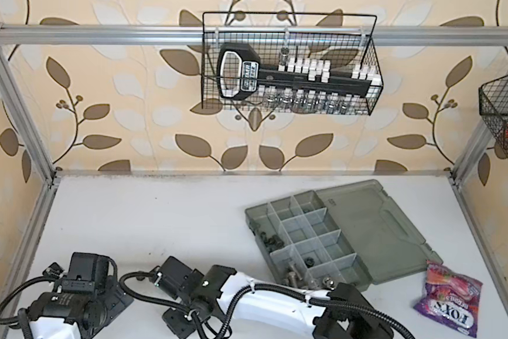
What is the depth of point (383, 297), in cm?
98.2
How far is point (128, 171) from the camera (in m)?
1.270
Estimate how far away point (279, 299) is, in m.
0.619
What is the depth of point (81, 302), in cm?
59.2
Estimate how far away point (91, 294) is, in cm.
64.6
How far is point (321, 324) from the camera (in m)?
0.570
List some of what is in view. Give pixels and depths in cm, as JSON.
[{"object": "grey compartment organizer box", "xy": [358, 229], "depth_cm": 109.0}]
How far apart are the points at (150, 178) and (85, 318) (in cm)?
68.1
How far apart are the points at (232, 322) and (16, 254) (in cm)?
71.4
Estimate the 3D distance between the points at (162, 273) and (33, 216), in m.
0.633
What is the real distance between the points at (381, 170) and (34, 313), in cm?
101.3
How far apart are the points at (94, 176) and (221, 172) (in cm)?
36.4
